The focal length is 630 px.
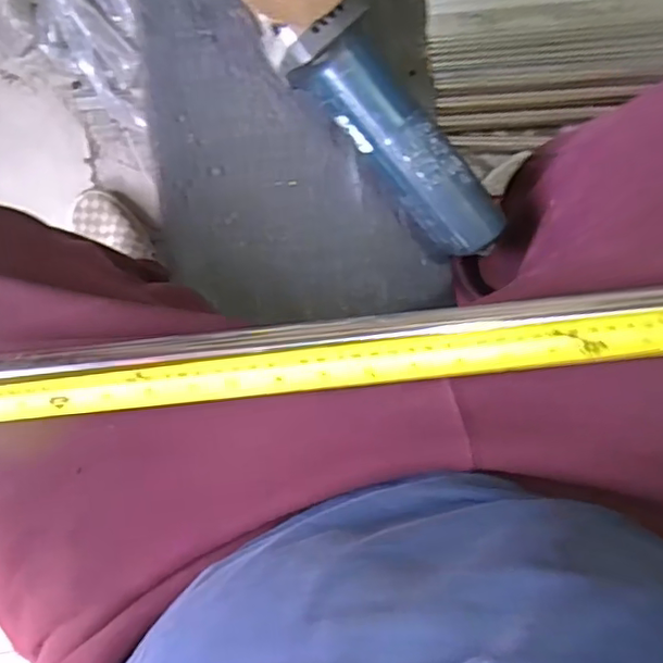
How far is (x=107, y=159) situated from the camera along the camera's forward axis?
906mm

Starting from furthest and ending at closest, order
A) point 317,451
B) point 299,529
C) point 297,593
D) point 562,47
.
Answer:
point 562,47 > point 317,451 > point 299,529 > point 297,593

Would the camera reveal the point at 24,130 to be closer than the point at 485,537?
No

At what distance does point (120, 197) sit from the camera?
90.6cm

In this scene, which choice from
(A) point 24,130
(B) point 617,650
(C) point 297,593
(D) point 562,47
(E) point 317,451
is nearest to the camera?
(B) point 617,650

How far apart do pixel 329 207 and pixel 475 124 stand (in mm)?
565

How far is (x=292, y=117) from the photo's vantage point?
55.8 centimetres

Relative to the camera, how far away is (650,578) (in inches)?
11.63

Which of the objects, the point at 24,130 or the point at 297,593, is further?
the point at 24,130

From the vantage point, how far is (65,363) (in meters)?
0.35

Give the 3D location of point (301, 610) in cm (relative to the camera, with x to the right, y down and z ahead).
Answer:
(-1.4, 12.4, 27.3)

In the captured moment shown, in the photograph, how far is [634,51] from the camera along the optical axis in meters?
1.01

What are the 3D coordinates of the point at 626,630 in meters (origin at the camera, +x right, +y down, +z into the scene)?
(0.114, 0.119, 0.261)

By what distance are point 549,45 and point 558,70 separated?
0.04 meters

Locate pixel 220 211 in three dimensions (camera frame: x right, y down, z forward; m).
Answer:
(-0.099, -0.102, 0.547)

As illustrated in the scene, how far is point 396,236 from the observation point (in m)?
0.58

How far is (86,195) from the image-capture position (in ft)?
2.83

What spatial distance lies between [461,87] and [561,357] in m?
0.76

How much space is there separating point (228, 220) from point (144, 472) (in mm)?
261

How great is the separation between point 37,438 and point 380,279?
328 millimetres

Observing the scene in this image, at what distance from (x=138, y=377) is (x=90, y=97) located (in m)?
0.69

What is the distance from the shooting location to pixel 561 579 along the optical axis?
0.28 metres
